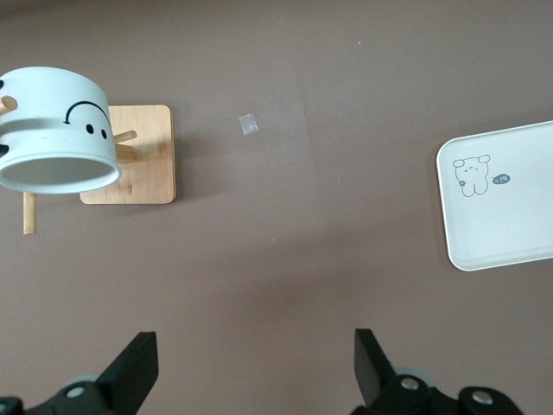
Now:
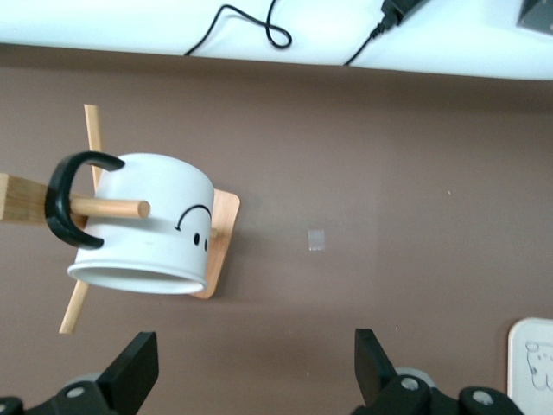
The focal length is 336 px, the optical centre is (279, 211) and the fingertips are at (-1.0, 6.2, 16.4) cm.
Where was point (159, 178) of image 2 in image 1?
[36, 85]
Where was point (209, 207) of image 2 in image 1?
[98, 104]
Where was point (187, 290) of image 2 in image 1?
[112, 180]
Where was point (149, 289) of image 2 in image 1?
[83, 188]
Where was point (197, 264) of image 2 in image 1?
[97, 148]
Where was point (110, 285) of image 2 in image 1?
[49, 191]
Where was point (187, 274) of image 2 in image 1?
[88, 155]
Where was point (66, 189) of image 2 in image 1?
out of view
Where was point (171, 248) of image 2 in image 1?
[66, 138]
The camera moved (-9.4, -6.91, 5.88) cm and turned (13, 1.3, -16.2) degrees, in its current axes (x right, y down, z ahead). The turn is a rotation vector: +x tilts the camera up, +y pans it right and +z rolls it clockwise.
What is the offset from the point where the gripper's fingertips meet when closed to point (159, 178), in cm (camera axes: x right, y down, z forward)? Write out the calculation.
In image 1: (36, 85)
Lens distortion: small
With the camera's turn undone = (36, 85) rotated by (-13, -1.3, 16.2) degrees = (75, 106)
Parallax in x = 75 − 159 = -84 px
Pixels from centre = 75 − 279 = -204 px
Depth = (focal length × move right − pixels from centre × move ahead) ÷ parallax = (336 × (-9.4) − (-204) × 5.88) ÷ (-84) = (-3158.4 − (-1199.52)) ÷ (-84) = -1958.88 ÷ (-84) = 23.3 cm
Right of the camera = (x − centre x) × depth ÷ focal length = (159 − 279) × 23.3 ÷ 336 = -8.3 cm
Down from the camera = (y − centre y) × depth ÷ focal length = (178 − 211) × 23.3 ÷ 336 = -2.3 cm
Offset = (right, down, depth) − fingertips = (-8.3, -2.3, 23.3) − (-1.0, 6.2, 16.4) = (-7.3, -8.5, 6.9) cm
Between the fingers? no
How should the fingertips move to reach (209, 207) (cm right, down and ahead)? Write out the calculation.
In image 1: (98, 104)
Lens distortion: small
With the camera's turn undone = (98, 104) rotated by (-13, -1.3, 16.2) degrees = (124, 138)
Parallax in x = 124 − 209 = -85 px
Pixels from centre = 124 − 279 = -155 px
Depth = (focal length × move right − pixels from centre × move ahead) ÷ parallax = (336 × (-9.4) − (-155) × 5.88) ÷ (-85) = (-3158.4 − (-911.4)) ÷ (-85) = -2247 ÷ (-85) = 26.4 cm
Right of the camera = (x − centre x) × depth ÷ focal length = (209 − 279) × 26.4 ÷ 336 = -5.5 cm
Down from the camera = (y − centre y) × depth ÷ focal length = (207 − 211) × 26.4 ÷ 336 = -0.3 cm
Offset = (right, down, depth) − fingertips = (-5.5, -0.3, 26.4) − (-1.0, 6.2, 16.4) = (-4.5, -6.5, 10.0) cm
Between the fingers? no
